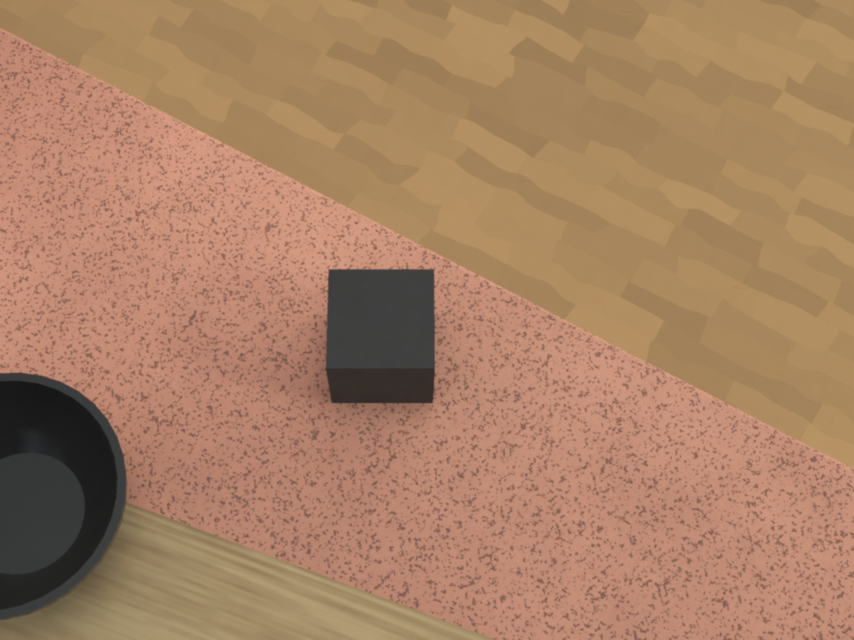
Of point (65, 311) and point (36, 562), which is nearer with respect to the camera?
point (36, 562)

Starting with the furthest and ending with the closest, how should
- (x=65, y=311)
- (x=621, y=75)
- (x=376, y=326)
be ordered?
(x=621, y=75) → (x=65, y=311) → (x=376, y=326)

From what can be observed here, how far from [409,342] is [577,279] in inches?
39.98

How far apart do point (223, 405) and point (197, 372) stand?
1.7cm

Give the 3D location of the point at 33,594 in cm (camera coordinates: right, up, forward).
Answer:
(-13.3, -9.3, 43.0)

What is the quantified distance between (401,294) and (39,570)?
0.158m

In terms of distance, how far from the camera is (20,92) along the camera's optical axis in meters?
0.521

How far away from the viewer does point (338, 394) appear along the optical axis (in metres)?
0.462

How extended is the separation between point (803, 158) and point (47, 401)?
1224 mm

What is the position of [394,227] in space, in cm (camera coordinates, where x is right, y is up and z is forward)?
(-3.7, 10.6, 146.1)

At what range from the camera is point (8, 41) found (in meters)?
0.530

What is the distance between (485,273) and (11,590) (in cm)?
103.8

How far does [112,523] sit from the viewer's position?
420 mm

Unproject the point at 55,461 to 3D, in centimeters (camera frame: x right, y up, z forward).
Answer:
(-13.3, -5.1, 45.7)

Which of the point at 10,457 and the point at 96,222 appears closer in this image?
the point at 10,457

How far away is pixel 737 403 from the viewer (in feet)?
4.548

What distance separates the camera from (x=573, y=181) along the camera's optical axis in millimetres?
1488

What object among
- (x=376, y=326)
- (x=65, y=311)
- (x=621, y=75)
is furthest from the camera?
(x=621, y=75)

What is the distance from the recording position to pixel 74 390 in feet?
1.435

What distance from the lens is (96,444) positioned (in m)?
0.446

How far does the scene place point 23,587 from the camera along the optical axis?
436 millimetres

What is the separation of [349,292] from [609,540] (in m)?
0.128

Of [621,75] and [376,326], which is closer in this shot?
[376,326]
